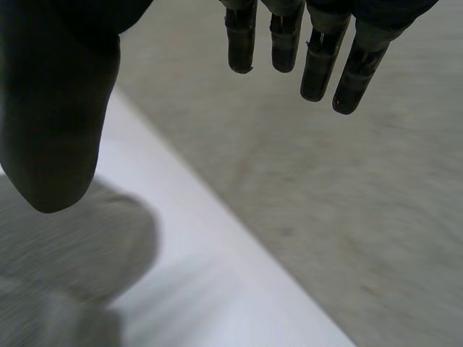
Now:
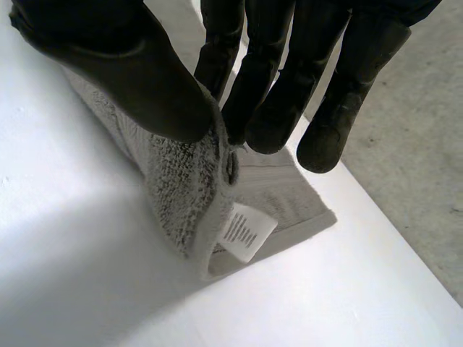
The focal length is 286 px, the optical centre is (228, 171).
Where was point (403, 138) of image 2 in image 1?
[314, 227]
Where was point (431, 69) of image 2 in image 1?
[324, 167]
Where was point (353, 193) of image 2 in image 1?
[278, 286]
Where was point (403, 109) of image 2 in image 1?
[310, 201]
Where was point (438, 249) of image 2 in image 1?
[363, 329]
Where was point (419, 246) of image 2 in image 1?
[347, 328]
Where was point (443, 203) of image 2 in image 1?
[358, 284]
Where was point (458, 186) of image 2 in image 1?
[365, 267]
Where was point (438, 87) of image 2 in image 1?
[332, 183]
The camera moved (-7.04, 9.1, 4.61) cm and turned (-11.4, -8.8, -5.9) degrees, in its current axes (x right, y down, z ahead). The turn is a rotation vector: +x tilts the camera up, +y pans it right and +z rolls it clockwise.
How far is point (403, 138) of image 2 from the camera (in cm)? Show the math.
Match in image 1: (314, 227)
Lens distortion: small
With the camera's turn undone = (314, 227) rotated by (11.4, 8.8, 5.9) degrees = (358, 182)
Disparity in x = 358 - 403 = -45 px
Pixels from centre = 358 - 228 = 130 px
Depth = (focal length · move right - pixels from centre · move ahead) / disparity = (286 · (-7.04) - 130 · 4.61) / (-45) = (-2013.44 - 599.3) / (-45) = -2612.74 / (-45) = 58.1 cm
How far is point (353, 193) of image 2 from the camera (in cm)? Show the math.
Match in image 1: (278, 286)
Lens distortion: small
With the camera's turn undone = (278, 286) rotated by (11.4, 8.8, 5.9) degrees = (311, 233)
Disparity in x = 311 - 353 = -42 px
Pixels from centre = 311 - 228 = 83 px
Depth = (focal length · move right - pixels from centre · move ahead) / disparity = (286 · (-7.04) - 83 · 4.61) / (-42) = (-2013.44 - 382.63) / (-42) = -2396.07 / (-42) = 57.0 cm
